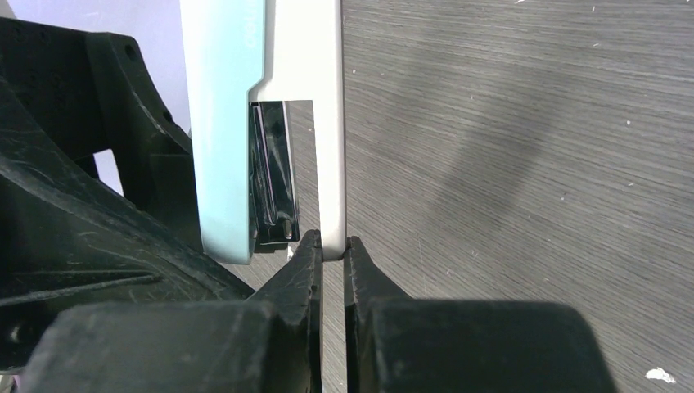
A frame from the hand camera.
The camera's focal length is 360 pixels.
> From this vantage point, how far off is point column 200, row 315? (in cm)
3.3 centimeters
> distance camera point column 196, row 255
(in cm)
11.2 centimeters
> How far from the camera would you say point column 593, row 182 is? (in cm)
20.1 centimeters
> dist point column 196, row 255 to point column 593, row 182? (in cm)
21.2 centimeters
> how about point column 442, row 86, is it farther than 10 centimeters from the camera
yes
